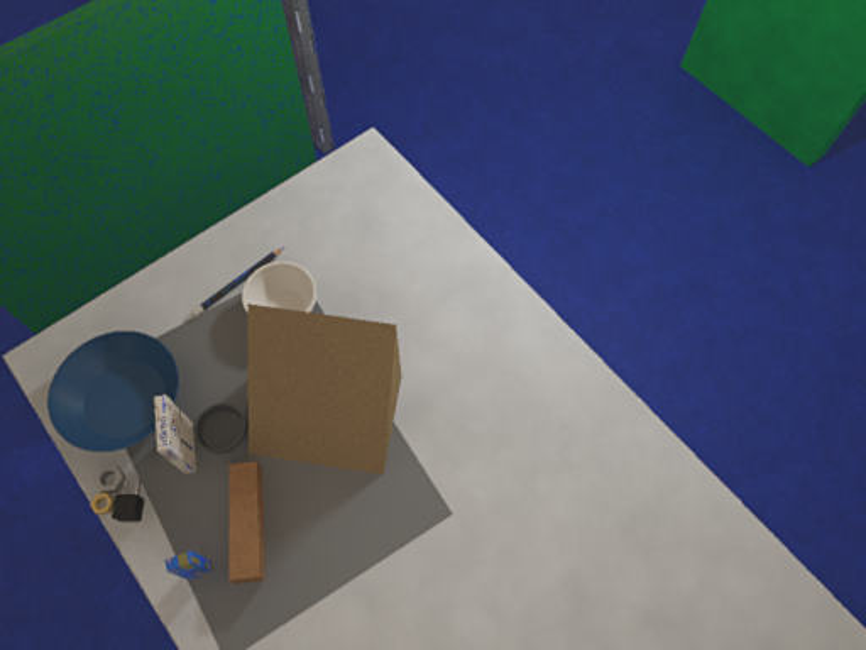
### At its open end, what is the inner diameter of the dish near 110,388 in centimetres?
13.5

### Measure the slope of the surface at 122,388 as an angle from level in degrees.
0

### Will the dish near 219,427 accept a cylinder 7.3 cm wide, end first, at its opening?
no

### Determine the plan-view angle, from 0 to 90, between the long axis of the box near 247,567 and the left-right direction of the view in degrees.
83

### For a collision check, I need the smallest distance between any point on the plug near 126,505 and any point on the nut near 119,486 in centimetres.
0.6

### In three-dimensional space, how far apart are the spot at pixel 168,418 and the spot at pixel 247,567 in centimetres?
16.4

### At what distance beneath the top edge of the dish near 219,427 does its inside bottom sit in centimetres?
1.3

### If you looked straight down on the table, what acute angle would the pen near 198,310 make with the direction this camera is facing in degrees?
47

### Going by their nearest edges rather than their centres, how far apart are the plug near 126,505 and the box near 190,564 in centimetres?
7.0

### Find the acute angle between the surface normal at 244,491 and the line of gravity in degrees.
0

